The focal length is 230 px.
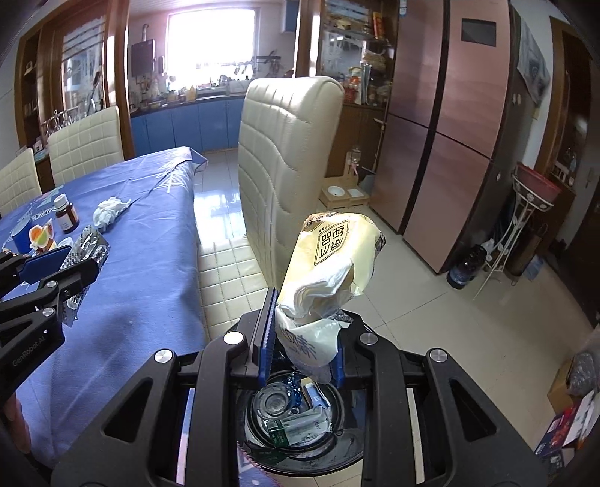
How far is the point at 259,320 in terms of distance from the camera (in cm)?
9.3

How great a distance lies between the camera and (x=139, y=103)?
2.351m

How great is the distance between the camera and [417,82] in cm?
102.2

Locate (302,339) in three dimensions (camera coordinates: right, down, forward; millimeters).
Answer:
(1, 41, 90)

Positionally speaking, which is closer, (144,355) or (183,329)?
(144,355)

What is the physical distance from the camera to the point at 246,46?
8.028 feet

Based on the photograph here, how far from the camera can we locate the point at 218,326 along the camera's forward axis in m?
0.515

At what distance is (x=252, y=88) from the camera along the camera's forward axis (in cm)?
47.4

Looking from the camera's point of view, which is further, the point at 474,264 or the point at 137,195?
the point at 474,264

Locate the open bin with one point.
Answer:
(337, 450)

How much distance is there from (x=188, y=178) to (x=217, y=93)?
3.181 m

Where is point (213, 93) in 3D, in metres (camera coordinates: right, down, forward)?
(-1.247, -2.160, 2.729)

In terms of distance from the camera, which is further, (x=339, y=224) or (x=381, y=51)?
(x=381, y=51)

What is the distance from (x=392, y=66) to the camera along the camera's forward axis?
4.965 ft

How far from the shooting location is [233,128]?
2840mm

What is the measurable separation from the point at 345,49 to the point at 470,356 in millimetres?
2436

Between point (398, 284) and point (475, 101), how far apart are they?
110.0 centimetres

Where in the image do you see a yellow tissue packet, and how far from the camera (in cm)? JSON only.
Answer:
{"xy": [330, 262], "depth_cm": 10.3}

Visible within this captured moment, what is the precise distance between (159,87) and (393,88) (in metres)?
3.135
